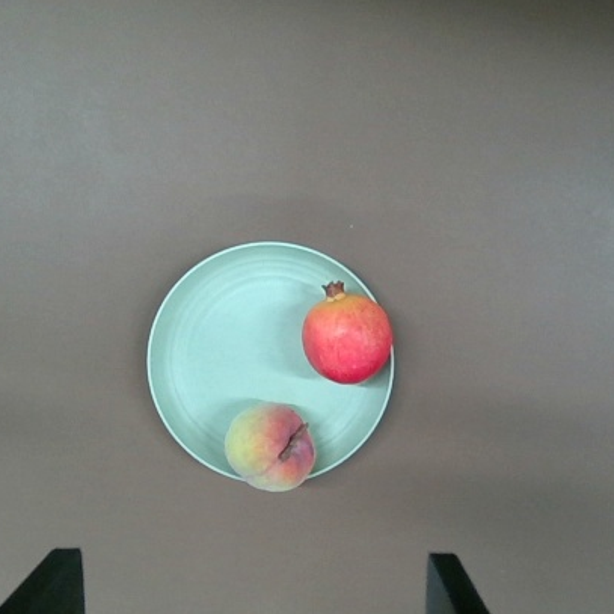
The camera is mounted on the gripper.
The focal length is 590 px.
Is the red fruit on the left or right of the gripper as seen in the photo?
[A] left
[B] right
Answer: B
How much reach is still needed along the approach axis to get level with the green plate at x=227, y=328?
[A] 174.0 cm
[B] 366.1 cm
[C] 82.7 cm
[D] 39.3 cm
Answer: D
How much more must the gripper move forward for its fingers to be level with the peach at x=270, y=451?
[A] 15.9 cm
[B] 33.0 cm
[C] 68.5 cm
Answer: B
